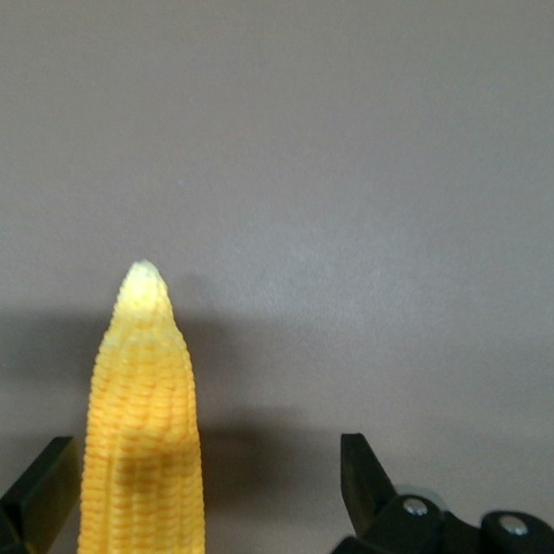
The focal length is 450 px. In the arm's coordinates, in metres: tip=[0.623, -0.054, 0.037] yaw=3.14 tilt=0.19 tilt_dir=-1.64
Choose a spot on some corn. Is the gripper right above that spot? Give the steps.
Corn: pixel (141, 485)
Spot straight below the gripper: (215, 417)
Gap right in the picture ≈ -0.023 m
Gap up in the picture ≈ -0.010 m
Picture right, in the arm's axes = (cos(yaw), sin(yaw)) = (cos(3.14), sin(3.14)) = (-1.000, 0.002)
Picture up, in the arm's axes = (-sin(yaw), cos(yaw)) = (-0.002, -1.000)
Move = gap right * picture right + gap up * picture up = -0.023 * (-1.000, 0.002) + (-0.010) * (-0.002, -1.000) = (0.023, 0.010) m
New position = tip + move = (0.623, -0.054) + (0.023, 0.010) = (0.646, -0.044) m
Distance to move = sqrt(0.023^2 + 0.010^2) = 0.025 m
Lined up (within 0.02 m)? 0.025 >= 0.02, so no
